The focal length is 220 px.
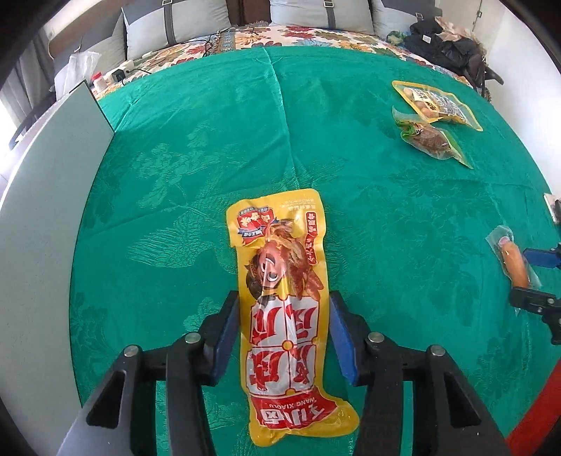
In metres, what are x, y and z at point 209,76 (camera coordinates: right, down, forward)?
(-0.114, -0.253, 0.249)

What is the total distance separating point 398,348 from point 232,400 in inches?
3.92

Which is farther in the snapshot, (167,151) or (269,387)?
(167,151)

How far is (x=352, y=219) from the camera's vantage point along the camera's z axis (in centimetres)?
15.0

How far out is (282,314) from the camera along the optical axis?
0.104m

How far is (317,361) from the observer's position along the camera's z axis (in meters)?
0.101

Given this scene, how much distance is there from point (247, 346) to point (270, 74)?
1.076 feet

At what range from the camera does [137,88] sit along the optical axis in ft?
0.853

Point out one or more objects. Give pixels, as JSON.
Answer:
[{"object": "pale grey board", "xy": [42, 217]}]

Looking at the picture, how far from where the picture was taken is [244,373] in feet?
0.320

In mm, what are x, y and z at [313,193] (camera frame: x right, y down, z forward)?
(20, -30, 136)

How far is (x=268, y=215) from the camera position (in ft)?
0.431

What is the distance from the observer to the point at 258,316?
107 millimetres

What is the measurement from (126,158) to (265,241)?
0.645ft

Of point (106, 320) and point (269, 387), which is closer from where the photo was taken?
point (269, 387)

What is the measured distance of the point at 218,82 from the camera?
0.781 feet

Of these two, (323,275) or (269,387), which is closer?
(269,387)

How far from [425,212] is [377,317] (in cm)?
10.0
